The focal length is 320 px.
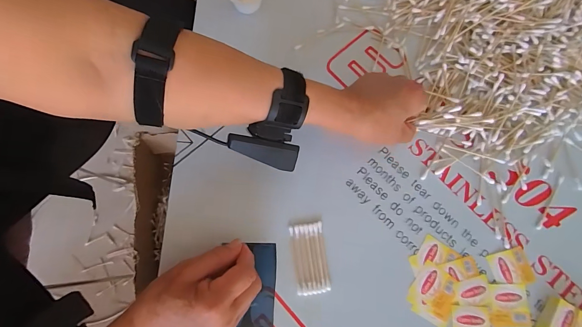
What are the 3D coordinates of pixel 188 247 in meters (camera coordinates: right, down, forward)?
(-0.107, 0.088, 0.330)

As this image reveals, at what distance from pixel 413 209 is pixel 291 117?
0.607 feet

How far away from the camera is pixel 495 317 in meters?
0.336

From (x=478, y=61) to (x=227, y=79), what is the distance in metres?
0.319

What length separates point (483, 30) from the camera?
0.397m

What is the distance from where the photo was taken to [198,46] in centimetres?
24.4

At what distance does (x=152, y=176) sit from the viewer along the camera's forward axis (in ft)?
2.475

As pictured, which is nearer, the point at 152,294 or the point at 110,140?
the point at 152,294

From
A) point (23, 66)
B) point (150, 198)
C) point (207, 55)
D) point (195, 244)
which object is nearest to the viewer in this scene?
point (23, 66)

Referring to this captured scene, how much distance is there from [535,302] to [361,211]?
20.5 centimetres

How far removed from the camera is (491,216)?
14.26 inches

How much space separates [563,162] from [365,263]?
26.8 centimetres

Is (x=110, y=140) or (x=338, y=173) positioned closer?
(x=338, y=173)

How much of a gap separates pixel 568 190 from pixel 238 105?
0.392m

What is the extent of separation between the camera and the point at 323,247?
0.348 m

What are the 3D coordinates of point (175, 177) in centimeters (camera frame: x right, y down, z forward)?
(-13.1, 1.6, 35.7)

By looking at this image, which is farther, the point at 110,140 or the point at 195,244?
the point at 110,140

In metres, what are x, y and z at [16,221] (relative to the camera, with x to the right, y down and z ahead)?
(-0.314, 0.066, 0.359)

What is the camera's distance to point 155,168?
769 millimetres

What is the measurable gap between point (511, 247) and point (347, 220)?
183 millimetres

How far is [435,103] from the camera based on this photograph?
0.394 m

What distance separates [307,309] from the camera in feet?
1.088

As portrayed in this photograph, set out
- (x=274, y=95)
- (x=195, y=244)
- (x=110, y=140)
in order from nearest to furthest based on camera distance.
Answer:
(x=274, y=95) < (x=195, y=244) < (x=110, y=140)
